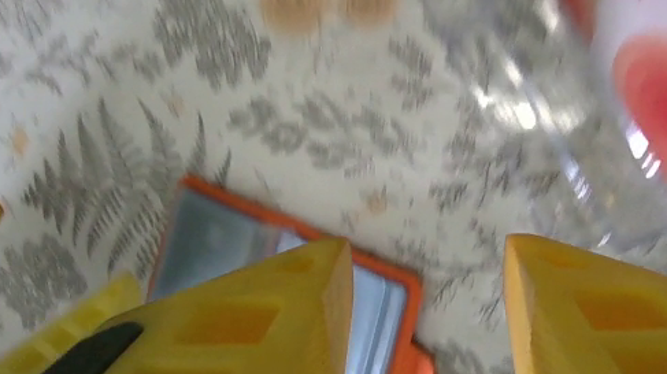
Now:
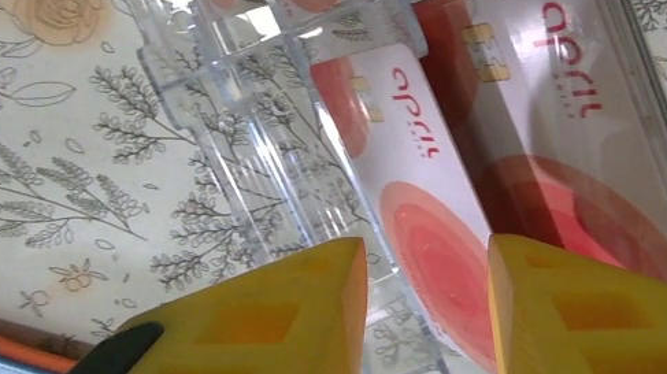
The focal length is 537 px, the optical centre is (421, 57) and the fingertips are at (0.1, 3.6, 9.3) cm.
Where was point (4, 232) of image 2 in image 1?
[331, 165]
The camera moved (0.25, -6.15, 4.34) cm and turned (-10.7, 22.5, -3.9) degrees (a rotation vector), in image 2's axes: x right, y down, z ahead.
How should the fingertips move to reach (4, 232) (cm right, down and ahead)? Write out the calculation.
In image 1: (331, 165)
Lens distortion: small
Corrected for the turn = (331, 165) rotated by (10.7, -22.5, 3.9) degrees = (84, 56)
Disparity in y = 56 - 232 = -176 px
Pixels from centre = 56 - 57 = -1 px
Depth = (focal length * move down - pixels from centre * move ahead) / disparity = (537 * (-6.15) - (-1) * 4.34) / (-176) = (-3302.55 - (-4.34)) / (-176) = -3298.21 / (-176) = 18.7 cm
Right of the camera ~ -14.7 cm
Down from the camera ~ 6.2 cm
From the fingertips = (right, down, depth) - fingertips = (-14.7, 6.2, 18.7) - (0.1, 3.6, 9.3) = (-14.8, 2.6, 9.4) cm
Between the fingers? no
